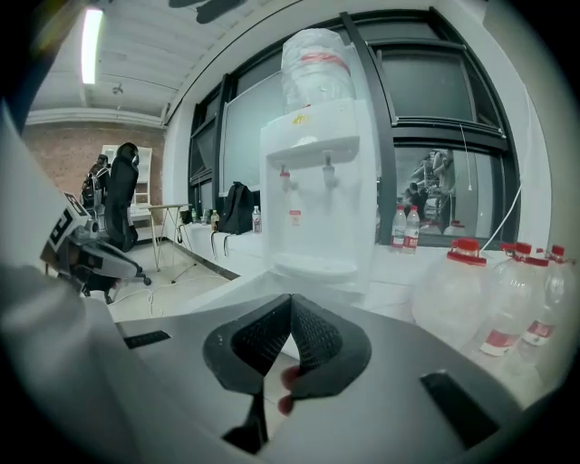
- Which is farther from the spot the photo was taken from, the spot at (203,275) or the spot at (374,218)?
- The spot at (203,275).
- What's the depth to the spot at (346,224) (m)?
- 0.304 m.
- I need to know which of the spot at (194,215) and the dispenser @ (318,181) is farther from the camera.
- The spot at (194,215).
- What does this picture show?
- A gripper is in front of a white water dispenser by dark-framed windows, with plastic bottles on the right and an office area on the left.
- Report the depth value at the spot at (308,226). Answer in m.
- 0.357 m.
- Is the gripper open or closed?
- Its tips are closed together.
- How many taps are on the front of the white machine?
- There are two taps.
